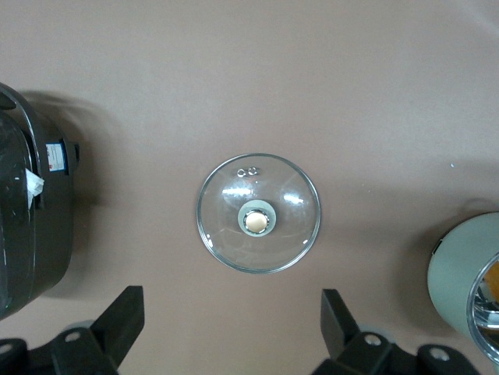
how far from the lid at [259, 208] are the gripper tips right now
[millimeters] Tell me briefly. Measured from the fingertips, the lid at [259, 208] is 386 millimeters away.
